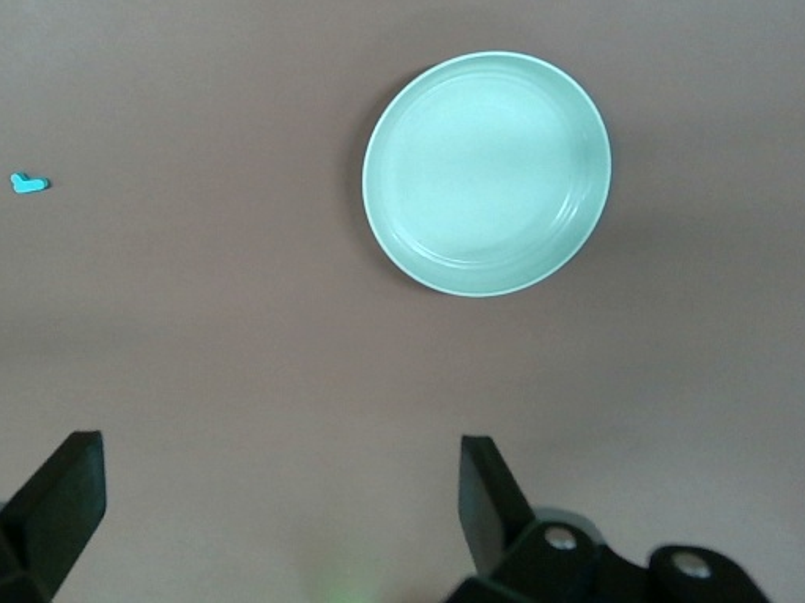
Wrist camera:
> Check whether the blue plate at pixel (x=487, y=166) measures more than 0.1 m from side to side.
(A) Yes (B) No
A
